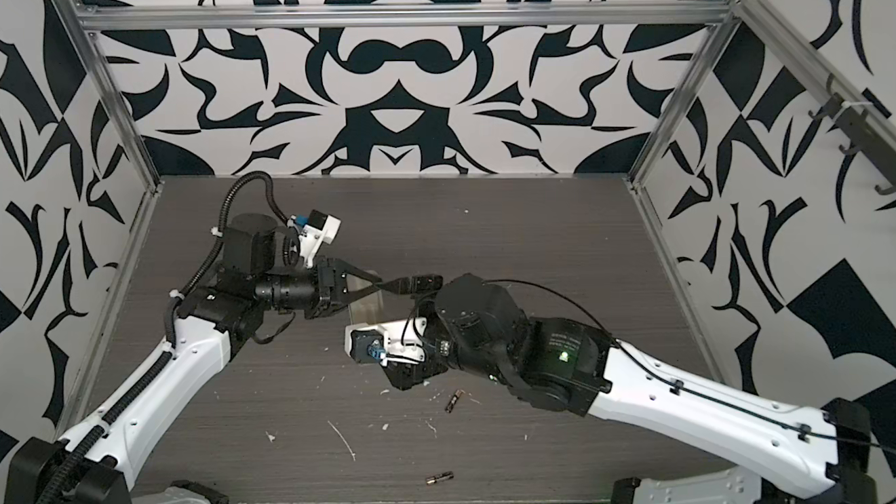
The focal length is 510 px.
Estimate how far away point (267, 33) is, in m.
0.990
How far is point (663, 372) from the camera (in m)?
0.463
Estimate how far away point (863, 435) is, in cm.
41.9
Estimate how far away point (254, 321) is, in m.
0.614
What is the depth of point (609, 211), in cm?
121.2
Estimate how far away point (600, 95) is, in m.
1.111
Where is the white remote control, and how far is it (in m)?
(370, 309), 0.710 m
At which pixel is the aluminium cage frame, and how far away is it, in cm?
(724, 12), 93.5 cm
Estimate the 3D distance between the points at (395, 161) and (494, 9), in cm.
41.1
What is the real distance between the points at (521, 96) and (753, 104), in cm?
41.1
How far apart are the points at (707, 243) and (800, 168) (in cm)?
24.4
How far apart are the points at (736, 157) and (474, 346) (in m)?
0.766
